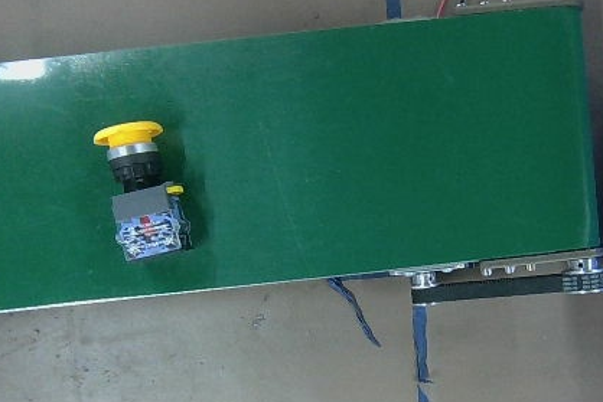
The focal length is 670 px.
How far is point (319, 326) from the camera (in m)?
0.492
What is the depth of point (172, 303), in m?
0.488
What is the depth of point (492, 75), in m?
0.411
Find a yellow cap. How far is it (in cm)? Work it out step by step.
Position in the image: (130, 133)
Endpoints: (93, 139), (162, 128)
Size in the image = sqrt((162 - 93)**2 + (139 - 128)**2) = 70 px
Actual size ~ 4.0 cm
Depth = focal length * actual size / size in the image = 670 * 4.0 / 70 = 38.3 cm
